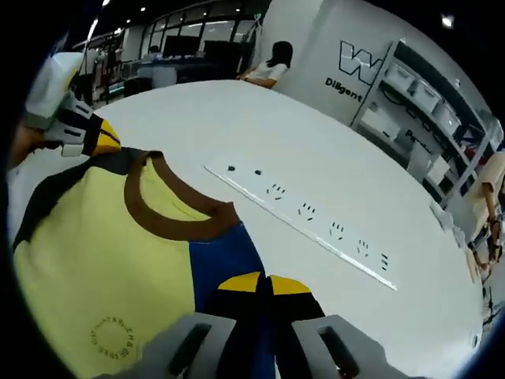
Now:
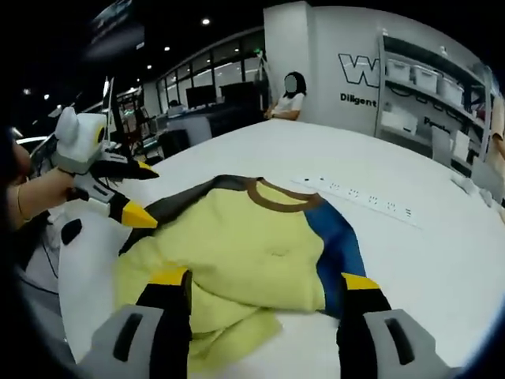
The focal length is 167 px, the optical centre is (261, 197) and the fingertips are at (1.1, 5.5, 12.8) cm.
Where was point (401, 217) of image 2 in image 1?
[371, 268]
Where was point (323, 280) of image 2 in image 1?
out of view
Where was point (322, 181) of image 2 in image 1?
[257, 177]
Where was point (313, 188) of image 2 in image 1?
[235, 188]
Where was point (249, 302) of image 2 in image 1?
out of view
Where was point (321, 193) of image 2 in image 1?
[243, 202]
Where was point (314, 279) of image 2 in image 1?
out of view
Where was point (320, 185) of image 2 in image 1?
[252, 183]
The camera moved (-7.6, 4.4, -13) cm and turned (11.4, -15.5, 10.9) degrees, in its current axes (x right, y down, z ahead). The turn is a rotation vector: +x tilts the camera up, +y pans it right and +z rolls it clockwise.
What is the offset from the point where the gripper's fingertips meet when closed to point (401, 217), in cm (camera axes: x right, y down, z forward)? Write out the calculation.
In image 1: (371, 268)
Lens distortion: too large to triangulate
Depth ≈ 22.7 cm
Right of the camera ≈ 25.8 cm
Down from the camera ≈ 3.7 cm
Offset = (right, down, depth) − fingertips = (25.8, 3.7, 22.7) − (1.1, 5.5, 12.8) = (24.7, -1.8, 9.9) cm
Would the fingertips close on that exact spot? no
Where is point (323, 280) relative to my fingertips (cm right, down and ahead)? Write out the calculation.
In image 1: out of view, so can't triangulate
Depth ≈ 14.9 cm
Right of the camera ≈ 6.3 cm
Down from the camera ≈ 8.6 cm
Offset = (right, down, depth) − fingertips = (6.3, 8.6, 14.9) − (1.1, 5.5, 12.8) = (5.2, 3.1, 2.1) cm
Would the fingertips close on that exact spot? no
